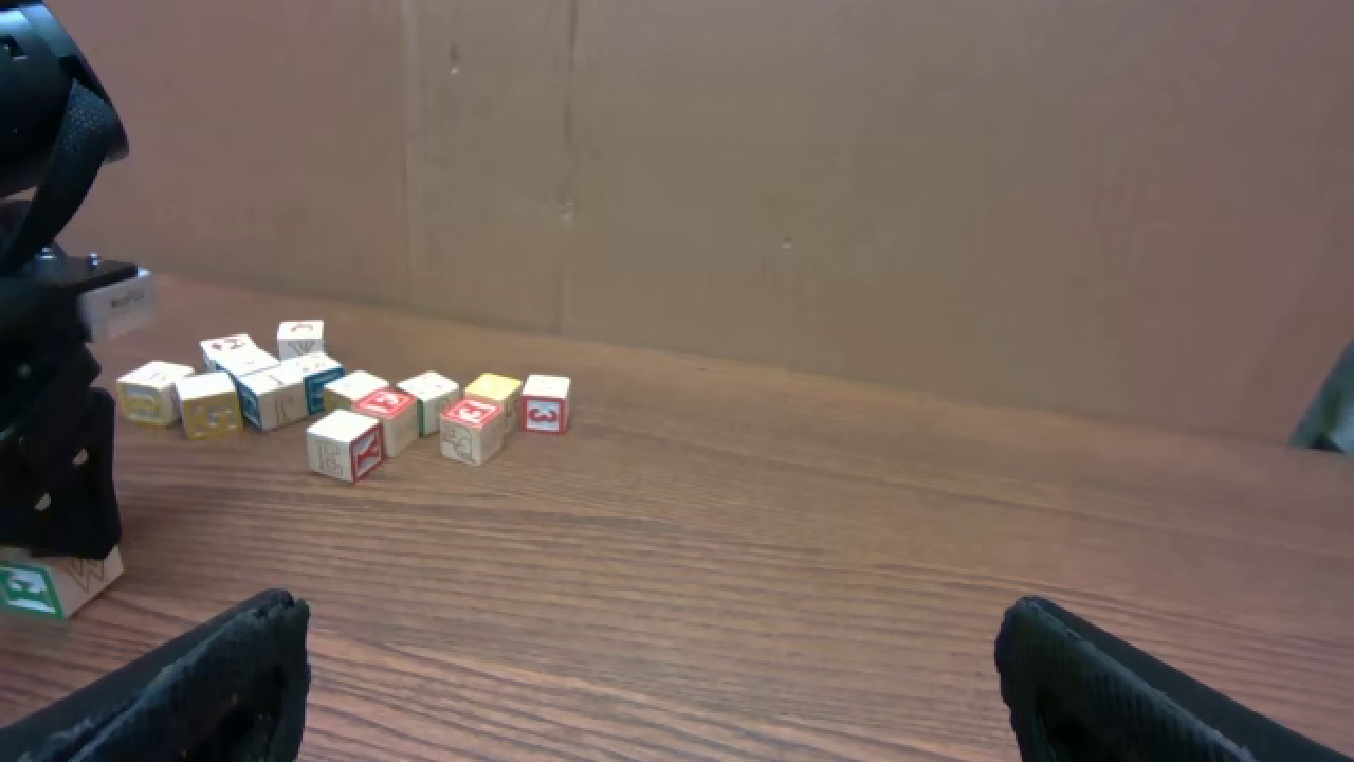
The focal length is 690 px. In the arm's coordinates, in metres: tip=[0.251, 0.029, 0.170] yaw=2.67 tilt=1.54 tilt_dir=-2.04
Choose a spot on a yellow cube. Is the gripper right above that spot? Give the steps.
Yellow cube: pixel (208, 401)
Going straight down, the gripper lands: below the picture
Offset right in the picture ≈ -0.278 m
Offset up in the picture ≈ 0.303 m
Picture right, in the arm's axes = (cos(yaw), sin(yaw)) = (cos(2.67), sin(2.67)) = (-0.891, 0.454)
Picture up, in the arm's axes = (-sin(yaw), cos(yaw)) = (-0.454, -0.891)
Move = offset right × picture right + offset up × picture up = -0.278 × (-0.891, 0.454) + 0.303 × (-0.454, -0.891) = (0.110, -0.396) m
Target = tip + move = (0.251, 0.029) + (0.110, -0.396) = (0.361, -0.367) m
Distance to move = √(0.110² + (-0.396)²) = 0.411 m
Lined up (within 0.02 m)? 0.411 ≥ 0.02, so no
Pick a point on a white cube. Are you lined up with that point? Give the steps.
White cube: pixel (434, 390)
Going straight down, the gripper lands: below the picture
Offset right in the picture ≈ -0.145 m
Offset up in the picture ≈ 0.335 m
Picture right, in the arm's axes = (cos(yaw), sin(yaw)) = (cos(2.67), sin(2.67)) = (-0.891, 0.454)
Picture up, in the arm's axes = (-sin(yaw), cos(yaw)) = (-0.454, -0.891)
Move = offset right × picture right + offset up × picture up = -0.145 × (-0.891, 0.454) + 0.335 × (-0.454, -0.891) = (-0.023, -0.364) m
Target = tip + move = (0.251, 0.029) + (-0.023, -0.364) = (0.228, -0.335) m
Distance to move = √((-0.023)² + (-0.364)²) = 0.365 m
Lined up (within 0.02 m)? 0.365 ≥ 0.02, so no
